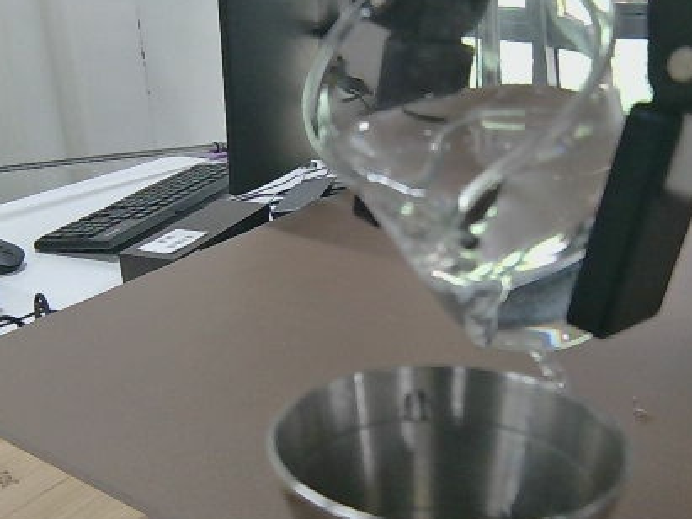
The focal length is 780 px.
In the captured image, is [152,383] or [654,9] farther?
[152,383]

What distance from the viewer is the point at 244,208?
1098 millimetres

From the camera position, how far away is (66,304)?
0.968 m

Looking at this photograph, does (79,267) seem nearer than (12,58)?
Yes

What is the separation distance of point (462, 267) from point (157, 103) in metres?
2.329

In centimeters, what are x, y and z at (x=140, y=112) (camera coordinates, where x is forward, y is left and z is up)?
(235.5, 61.2, 44.0)

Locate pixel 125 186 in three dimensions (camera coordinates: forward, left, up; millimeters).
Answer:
(1480, 413, 137)

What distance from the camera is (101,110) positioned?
7.988ft

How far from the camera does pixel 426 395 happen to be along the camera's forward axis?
22.0cm

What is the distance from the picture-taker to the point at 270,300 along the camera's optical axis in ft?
2.323

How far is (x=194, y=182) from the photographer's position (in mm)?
1368

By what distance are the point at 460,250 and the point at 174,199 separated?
3.882ft

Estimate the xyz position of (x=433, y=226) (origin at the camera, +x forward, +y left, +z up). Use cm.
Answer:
(13.5, -1.5, 0.6)

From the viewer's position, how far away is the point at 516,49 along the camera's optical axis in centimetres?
13.2

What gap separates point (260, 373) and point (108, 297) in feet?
0.713

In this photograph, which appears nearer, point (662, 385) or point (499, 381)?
point (499, 381)

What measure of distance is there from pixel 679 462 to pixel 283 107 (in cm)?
66.5

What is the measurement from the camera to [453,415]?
0.719ft

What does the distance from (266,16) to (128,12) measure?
150.9 centimetres

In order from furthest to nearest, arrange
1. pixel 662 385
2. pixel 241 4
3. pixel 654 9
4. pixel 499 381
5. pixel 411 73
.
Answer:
pixel 241 4
pixel 662 385
pixel 499 381
pixel 411 73
pixel 654 9

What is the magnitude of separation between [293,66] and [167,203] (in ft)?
1.245

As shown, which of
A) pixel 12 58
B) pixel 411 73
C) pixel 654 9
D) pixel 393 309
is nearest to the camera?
pixel 654 9

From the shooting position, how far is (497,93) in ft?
0.437
